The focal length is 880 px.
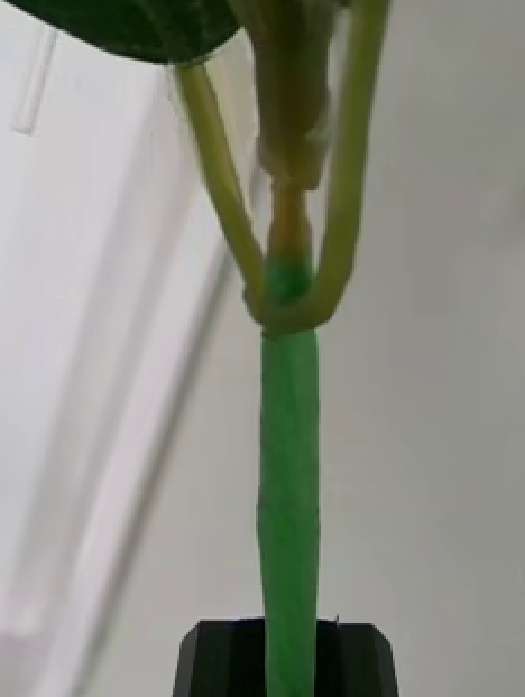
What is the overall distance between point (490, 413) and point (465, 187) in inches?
3.91

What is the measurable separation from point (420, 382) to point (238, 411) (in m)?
0.07

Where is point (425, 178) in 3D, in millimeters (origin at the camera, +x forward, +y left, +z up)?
(310, -59, 61)

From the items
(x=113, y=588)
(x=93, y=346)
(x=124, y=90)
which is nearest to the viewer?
(x=124, y=90)

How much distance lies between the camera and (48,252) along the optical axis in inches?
12.17

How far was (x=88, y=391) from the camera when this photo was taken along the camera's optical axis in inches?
13.33

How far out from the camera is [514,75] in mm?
293

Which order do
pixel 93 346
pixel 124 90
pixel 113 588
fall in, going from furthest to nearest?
pixel 113 588 → pixel 93 346 → pixel 124 90

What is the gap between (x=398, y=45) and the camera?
28.6cm

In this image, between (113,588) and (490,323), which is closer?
(490,323)

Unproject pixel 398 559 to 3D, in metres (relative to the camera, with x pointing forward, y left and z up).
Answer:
(0.397, -0.059, -0.090)

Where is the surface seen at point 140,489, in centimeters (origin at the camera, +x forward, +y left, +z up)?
(37.0, 4.9, -5.6)

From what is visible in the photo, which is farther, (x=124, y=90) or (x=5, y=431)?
(x=5, y=431)

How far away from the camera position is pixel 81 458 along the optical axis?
353 mm

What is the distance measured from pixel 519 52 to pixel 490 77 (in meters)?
0.01

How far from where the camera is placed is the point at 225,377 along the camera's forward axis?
347mm

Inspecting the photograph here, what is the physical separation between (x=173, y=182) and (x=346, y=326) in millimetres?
88

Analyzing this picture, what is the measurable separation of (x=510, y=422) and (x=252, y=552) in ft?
0.40

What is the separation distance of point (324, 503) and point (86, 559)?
10.0 cm

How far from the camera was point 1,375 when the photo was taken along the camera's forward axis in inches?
13.05

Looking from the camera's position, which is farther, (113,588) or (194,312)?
(113,588)

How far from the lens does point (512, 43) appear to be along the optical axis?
287 mm

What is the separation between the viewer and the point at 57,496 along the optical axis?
0.36 meters
